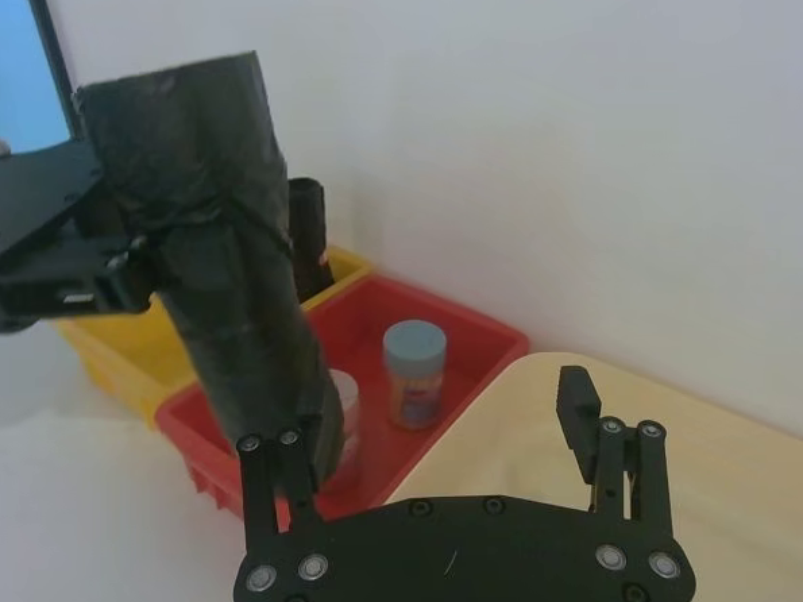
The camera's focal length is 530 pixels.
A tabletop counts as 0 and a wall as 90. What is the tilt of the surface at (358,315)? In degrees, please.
84°
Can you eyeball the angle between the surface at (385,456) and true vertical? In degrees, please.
87°
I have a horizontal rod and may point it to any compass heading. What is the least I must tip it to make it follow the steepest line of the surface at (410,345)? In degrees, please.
0°
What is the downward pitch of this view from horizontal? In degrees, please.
38°
